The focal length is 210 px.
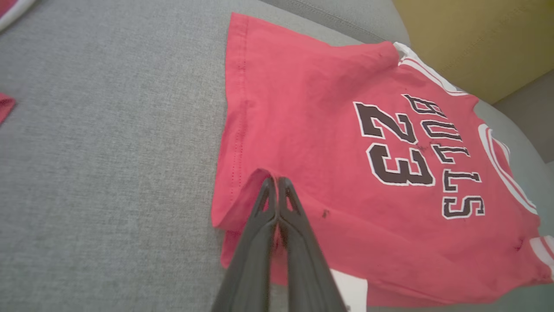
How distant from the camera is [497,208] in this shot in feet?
0.750

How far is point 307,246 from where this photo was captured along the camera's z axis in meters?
0.068

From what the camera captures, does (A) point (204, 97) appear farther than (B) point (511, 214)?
No

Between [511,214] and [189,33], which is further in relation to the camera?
[511,214]

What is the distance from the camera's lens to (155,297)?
10.8cm

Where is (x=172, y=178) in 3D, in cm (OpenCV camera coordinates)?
(-6.6, 0.8, 13.2)

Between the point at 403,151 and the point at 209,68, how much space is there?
0.203 meters

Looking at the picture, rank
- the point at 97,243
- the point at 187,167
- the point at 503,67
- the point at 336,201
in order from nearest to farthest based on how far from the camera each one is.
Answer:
the point at 97,243 < the point at 187,167 < the point at 336,201 < the point at 503,67

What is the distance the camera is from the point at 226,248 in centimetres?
12.5

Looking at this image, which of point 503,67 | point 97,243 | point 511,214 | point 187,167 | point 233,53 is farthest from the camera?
point 503,67

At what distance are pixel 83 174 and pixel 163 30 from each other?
14.4cm

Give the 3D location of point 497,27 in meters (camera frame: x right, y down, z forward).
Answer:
(0.486, -0.305, 0.429)

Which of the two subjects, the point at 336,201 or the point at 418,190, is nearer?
the point at 336,201

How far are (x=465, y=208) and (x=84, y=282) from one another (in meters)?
0.312

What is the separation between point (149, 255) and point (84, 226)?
0.037 meters

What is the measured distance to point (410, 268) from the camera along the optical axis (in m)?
0.132

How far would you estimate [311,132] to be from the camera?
174 mm

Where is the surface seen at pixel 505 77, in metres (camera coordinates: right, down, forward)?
(0.599, -0.232, 0.519)

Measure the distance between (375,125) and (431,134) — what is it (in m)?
0.083

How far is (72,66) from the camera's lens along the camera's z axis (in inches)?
5.52

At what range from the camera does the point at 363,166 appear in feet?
0.617

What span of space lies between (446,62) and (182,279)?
0.719 meters

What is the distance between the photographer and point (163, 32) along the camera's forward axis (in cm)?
18.4
